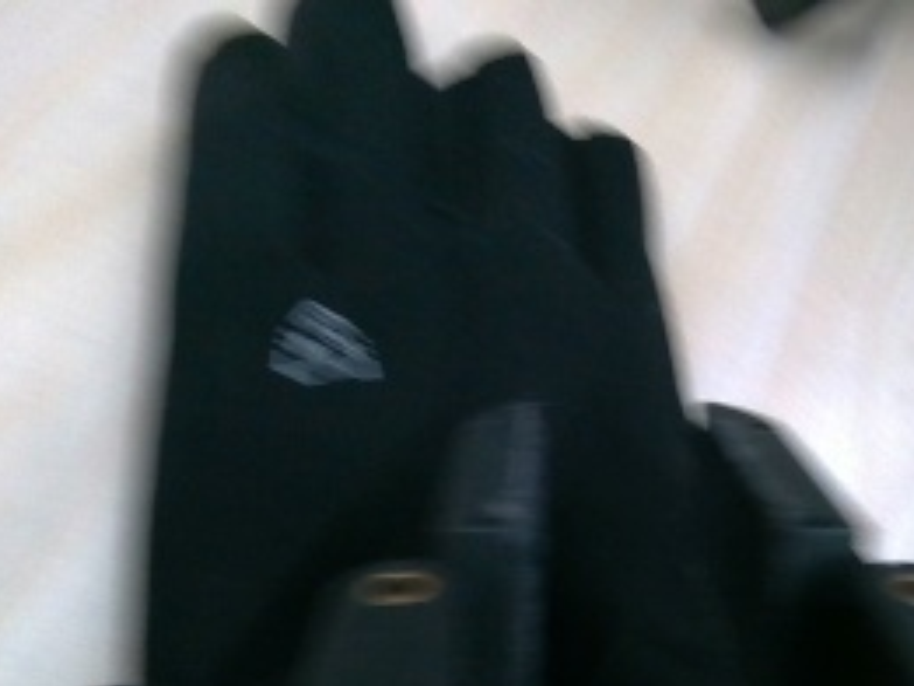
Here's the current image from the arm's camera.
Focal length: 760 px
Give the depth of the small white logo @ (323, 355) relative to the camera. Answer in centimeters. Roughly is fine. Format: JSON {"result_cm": 16}
